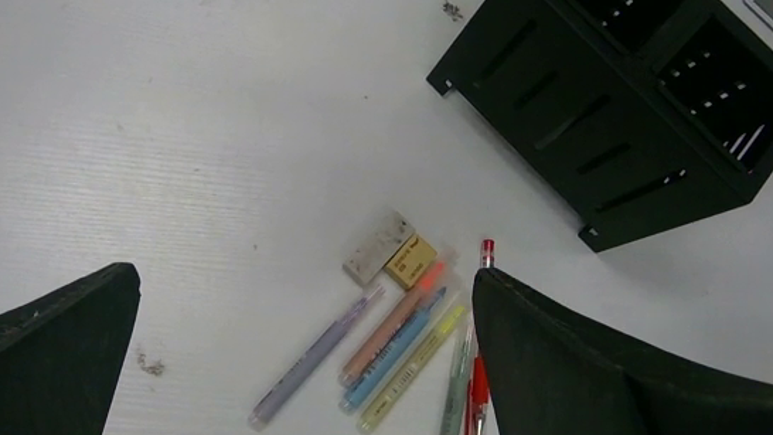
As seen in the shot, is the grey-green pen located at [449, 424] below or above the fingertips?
below
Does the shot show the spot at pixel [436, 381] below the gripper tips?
yes
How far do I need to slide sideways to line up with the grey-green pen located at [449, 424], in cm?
8.7 to the right
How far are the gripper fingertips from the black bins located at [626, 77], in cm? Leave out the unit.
25.0
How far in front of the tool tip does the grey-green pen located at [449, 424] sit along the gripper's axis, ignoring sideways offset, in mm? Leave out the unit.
38
